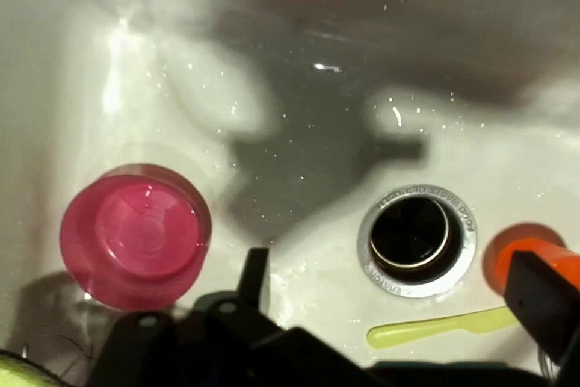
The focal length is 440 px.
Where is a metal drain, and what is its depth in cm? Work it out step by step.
Pixel: (416, 242)
Endpoints: (357, 241), (476, 241)
Span in pixels = 476 − 357 = 119 px
Real span ≈ 11.3 cm
Depth = focal length × real span / span in pixels = 440 × 11.3 / 119 = 41.8 cm
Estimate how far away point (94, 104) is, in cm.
37.7
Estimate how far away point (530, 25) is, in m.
0.37
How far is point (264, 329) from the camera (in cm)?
10.2
